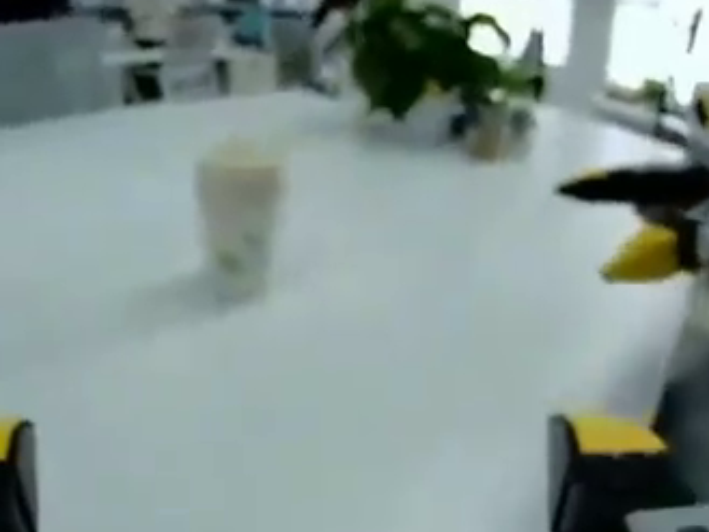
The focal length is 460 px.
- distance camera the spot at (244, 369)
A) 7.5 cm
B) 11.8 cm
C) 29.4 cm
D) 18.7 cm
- C)
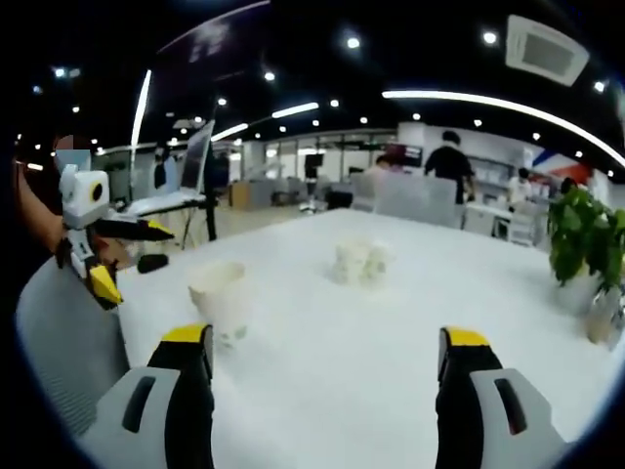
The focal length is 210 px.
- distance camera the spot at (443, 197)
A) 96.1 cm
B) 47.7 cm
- A)
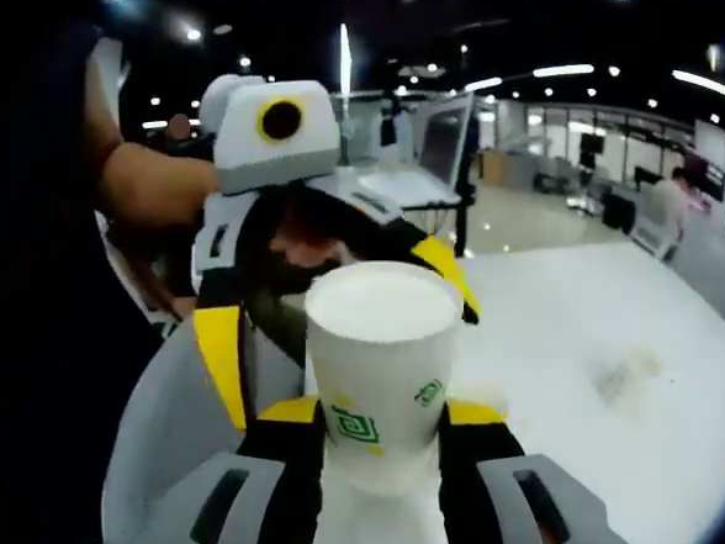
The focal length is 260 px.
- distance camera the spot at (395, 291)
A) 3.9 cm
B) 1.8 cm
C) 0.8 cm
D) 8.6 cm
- D)
